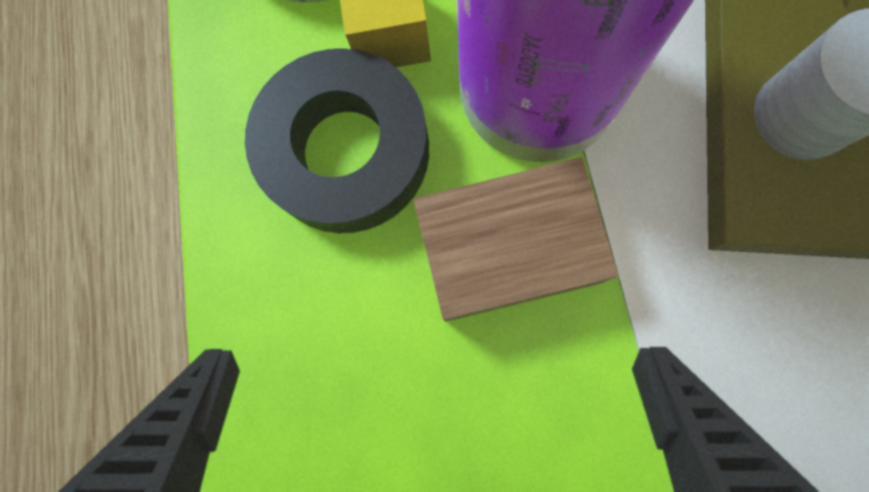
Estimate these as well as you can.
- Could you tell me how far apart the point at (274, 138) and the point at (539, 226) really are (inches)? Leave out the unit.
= 3.8
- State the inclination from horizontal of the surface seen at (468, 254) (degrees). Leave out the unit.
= 0
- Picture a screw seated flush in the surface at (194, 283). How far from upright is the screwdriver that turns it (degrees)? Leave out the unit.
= 0
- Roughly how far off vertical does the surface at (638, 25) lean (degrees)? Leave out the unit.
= 0
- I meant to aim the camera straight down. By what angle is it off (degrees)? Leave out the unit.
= 10
